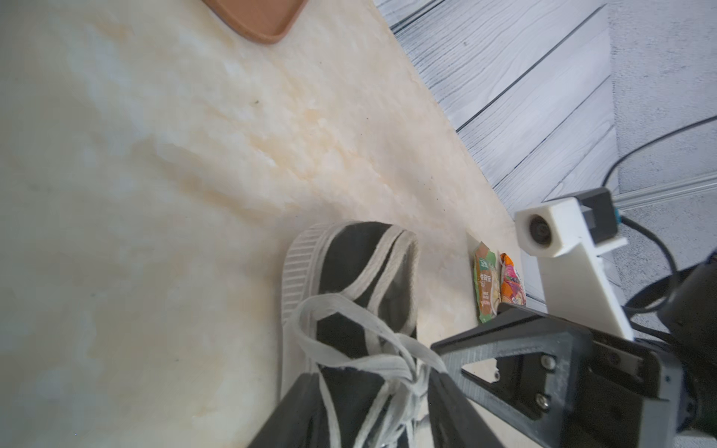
What distance lies between the brown tray at <262, 19> and the tips of the gripper (m)?
=> 0.246
What two moves in the plane normal to the approach direction would put the TCP in line with the shoe at <349, 263> (m)? Positive means right and up.
=> -0.010, 0.009
Does the TCP fall short of the shoe at <349, 263> after 0.15 meters along its heading? (Y/N)
=> N
